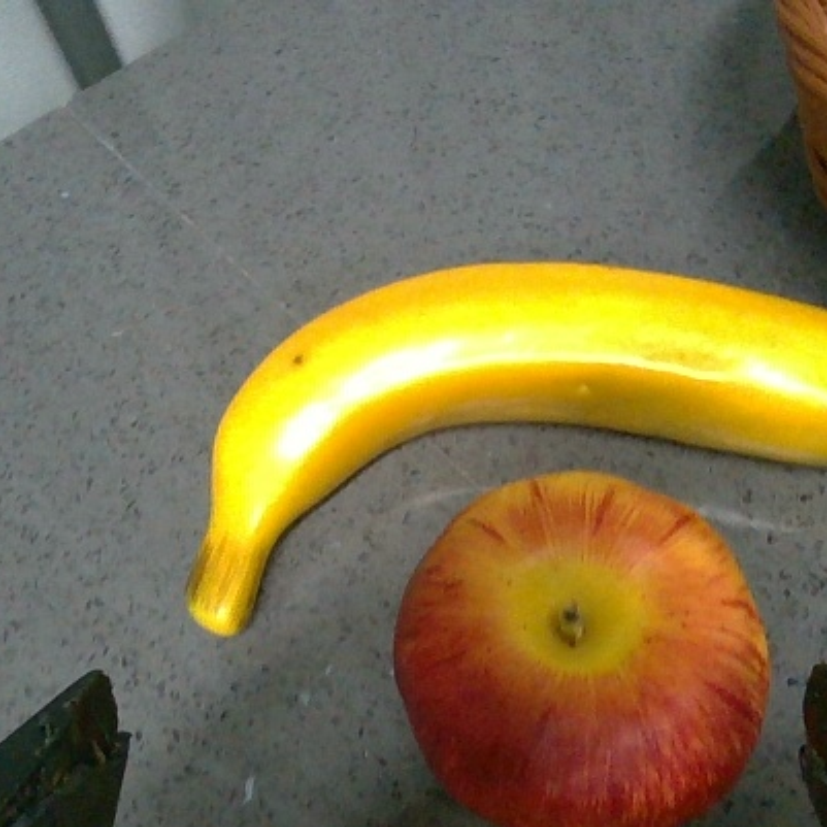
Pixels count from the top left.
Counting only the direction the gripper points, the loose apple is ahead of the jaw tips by 2.9 cm.
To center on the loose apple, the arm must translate right.
